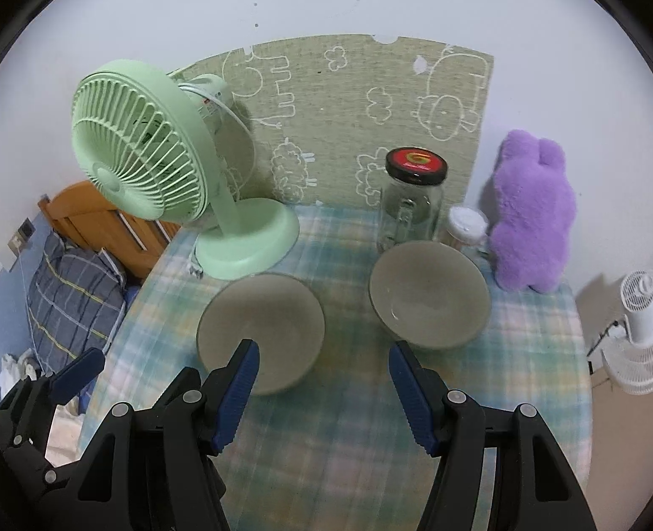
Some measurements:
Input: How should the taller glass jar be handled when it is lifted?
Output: Grip its glass body gently but securely, and keep it upright, as glass may break.
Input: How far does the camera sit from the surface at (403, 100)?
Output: About 28.4 centimeters.
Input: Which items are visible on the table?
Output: A fan, two bowls, two jars and a plush toy.
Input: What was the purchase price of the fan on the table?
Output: The photo cannot show that.
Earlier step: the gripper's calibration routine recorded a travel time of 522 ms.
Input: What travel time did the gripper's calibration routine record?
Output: The calibration routine recorded a travel time of 522 ms.
